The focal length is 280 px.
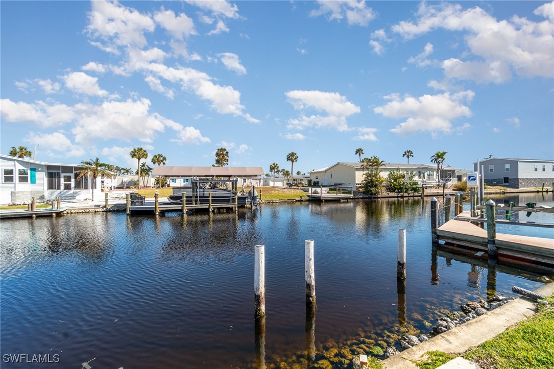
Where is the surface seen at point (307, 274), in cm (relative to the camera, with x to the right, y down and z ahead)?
(98, 294, 916)

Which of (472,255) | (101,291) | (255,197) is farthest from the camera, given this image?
(255,197)

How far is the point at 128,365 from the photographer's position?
21.6 ft

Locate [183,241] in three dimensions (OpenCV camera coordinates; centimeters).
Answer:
(-623, 378, 1870)

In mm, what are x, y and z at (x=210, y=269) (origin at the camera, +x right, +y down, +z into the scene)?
(-3084, 3931, 12930)

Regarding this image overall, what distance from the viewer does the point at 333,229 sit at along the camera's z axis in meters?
22.7

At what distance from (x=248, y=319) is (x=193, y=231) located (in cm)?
1447

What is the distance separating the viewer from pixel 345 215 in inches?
1224

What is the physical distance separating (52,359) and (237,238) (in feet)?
42.3

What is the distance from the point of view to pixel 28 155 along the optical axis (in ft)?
190

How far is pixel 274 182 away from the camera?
3137 inches

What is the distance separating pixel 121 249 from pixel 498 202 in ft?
165

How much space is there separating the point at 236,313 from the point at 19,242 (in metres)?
17.7

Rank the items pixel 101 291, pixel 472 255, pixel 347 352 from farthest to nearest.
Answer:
pixel 472 255
pixel 101 291
pixel 347 352

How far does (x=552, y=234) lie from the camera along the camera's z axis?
62.5 ft

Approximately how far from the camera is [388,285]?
10953 mm

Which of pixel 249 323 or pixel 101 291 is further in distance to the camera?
pixel 101 291

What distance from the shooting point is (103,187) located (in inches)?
1884

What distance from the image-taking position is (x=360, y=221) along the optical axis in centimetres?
2661

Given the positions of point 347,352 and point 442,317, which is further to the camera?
point 442,317

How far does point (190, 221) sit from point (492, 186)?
222 ft

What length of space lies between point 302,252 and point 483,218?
10.2m

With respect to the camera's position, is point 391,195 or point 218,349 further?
point 391,195
